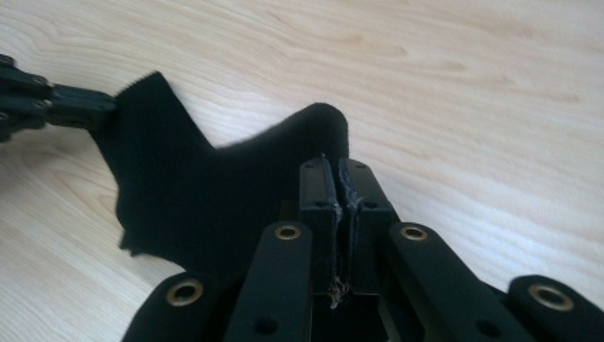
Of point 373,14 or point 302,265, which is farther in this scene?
point 373,14

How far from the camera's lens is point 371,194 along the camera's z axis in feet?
0.27

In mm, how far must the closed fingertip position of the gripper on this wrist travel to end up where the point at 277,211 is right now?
104

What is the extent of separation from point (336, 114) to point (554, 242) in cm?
16.4

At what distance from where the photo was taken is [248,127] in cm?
24.7

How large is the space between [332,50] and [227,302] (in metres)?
0.26

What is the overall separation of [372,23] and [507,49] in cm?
11.8

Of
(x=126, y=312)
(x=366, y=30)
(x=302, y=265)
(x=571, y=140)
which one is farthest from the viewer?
(x=366, y=30)

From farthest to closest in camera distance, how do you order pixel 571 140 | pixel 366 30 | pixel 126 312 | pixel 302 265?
pixel 366 30
pixel 571 140
pixel 126 312
pixel 302 265

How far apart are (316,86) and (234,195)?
0.12 m

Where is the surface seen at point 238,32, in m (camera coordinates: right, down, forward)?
(-0.061, -0.134, 0.298)

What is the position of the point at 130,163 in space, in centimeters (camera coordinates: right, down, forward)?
(-13.0, -0.6, 23.4)

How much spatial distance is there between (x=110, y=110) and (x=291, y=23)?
0.587 ft

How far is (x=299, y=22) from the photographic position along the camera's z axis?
29.8 cm

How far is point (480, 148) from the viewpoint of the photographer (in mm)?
223

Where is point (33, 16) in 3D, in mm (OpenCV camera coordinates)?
(-292, -168, 335)

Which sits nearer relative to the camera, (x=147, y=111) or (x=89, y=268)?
(x=89, y=268)

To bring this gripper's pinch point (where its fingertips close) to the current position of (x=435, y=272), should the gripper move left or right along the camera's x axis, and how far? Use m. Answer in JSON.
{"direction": "right", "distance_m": 0.017}

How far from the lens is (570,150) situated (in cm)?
21.7

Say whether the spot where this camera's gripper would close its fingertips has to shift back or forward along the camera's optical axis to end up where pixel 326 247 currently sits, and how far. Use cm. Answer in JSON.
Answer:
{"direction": "back", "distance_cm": 3.4}

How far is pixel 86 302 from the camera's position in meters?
0.20

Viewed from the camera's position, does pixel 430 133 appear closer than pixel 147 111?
Yes

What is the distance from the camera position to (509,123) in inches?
9.08

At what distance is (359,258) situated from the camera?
0.08 metres

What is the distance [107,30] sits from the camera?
12.42 inches

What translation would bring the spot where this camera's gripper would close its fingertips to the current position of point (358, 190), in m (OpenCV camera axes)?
(0.007, -0.001, -0.028)

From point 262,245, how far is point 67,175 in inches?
9.64
